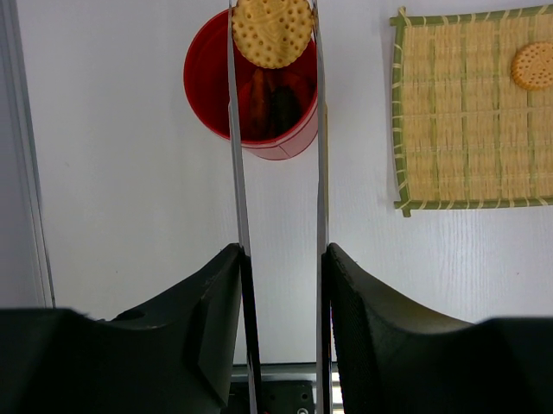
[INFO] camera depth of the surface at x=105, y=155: 17 inches
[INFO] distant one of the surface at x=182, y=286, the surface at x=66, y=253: the surface at x=66, y=253
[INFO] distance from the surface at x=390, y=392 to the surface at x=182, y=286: 2 inches
